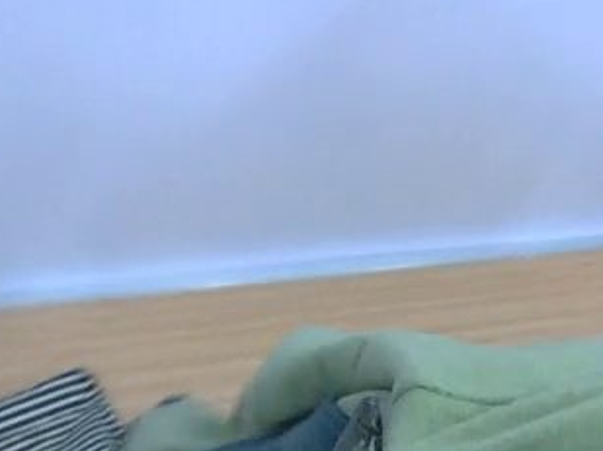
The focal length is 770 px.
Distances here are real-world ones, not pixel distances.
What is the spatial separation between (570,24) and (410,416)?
70.7 cm

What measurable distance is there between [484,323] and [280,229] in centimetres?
25.3

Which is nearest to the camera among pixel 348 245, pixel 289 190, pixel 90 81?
pixel 90 81

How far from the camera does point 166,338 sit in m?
0.810

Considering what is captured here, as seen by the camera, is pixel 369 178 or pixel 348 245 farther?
pixel 348 245

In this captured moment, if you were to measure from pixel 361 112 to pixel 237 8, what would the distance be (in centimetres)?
16.3

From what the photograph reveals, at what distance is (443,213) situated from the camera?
89.8 cm

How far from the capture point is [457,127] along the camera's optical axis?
81.1 centimetres

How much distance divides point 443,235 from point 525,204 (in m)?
0.107

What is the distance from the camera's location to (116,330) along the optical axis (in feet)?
2.668

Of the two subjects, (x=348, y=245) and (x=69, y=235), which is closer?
(x=69, y=235)

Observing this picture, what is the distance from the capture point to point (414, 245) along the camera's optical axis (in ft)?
3.041

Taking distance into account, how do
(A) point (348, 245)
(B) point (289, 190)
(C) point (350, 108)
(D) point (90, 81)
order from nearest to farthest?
(D) point (90, 81) → (C) point (350, 108) → (B) point (289, 190) → (A) point (348, 245)

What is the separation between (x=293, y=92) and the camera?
74.3 cm

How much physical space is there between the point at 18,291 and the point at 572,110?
0.621m

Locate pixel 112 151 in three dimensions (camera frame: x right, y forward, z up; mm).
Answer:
(-172, 752, 66)

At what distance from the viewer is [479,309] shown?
2.834ft

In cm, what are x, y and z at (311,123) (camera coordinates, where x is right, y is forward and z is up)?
(1.2, 77.2, 9.8)

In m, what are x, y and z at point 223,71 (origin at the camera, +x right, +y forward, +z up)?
(-0.066, 0.716, 0.135)

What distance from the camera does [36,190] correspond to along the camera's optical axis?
767 mm

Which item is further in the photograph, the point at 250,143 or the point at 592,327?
the point at 592,327

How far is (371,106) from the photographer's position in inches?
30.43

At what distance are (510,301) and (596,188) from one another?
0.186m
